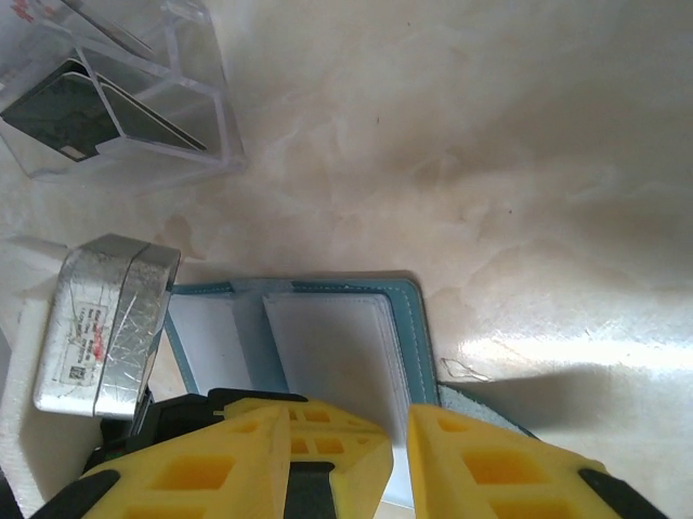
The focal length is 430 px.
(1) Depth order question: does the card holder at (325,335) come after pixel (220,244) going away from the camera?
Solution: no
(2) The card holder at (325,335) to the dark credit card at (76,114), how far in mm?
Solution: 131 mm
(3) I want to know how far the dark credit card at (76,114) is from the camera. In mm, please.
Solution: 166 mm
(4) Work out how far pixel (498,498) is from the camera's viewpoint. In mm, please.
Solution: 57 mm
